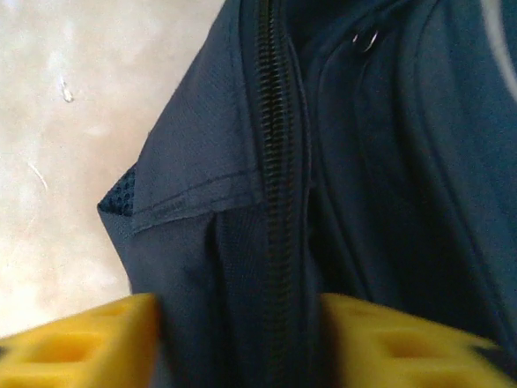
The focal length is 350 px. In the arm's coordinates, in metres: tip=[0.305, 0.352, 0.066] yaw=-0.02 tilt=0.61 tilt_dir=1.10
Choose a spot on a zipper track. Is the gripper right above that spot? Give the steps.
Zipper track: pixel (275, 123)
Spot straight below the gripper: (237, 311)
Error right in the image ≈ 0.001 m
Error up in the image ≈ 0.045 m
Image right, in the arm's axes = (cos(yaw), sin(yaw)) = (cos(-0.02), sin(-0.02)) = (1.000, -0.020)
Image up, in the arm's axes = (-sin(yaw), cos(yaw)) = (0.020, 1.000)
Move = error right × image right + error up × image up = 0.001 × (1.000, -0.020) + 0.045 × (0.020, 1.000) = (0.002, 0.045) m
New position = tip + move = (0.305, 0.352) + (0.002, 0.045) = (0.307, 0.397) m
Distance to move = √(0.002² + 0.045²) = 0.045 m
Lined up (within 0.02 m)? 0.045 ≥ 0.02, so no
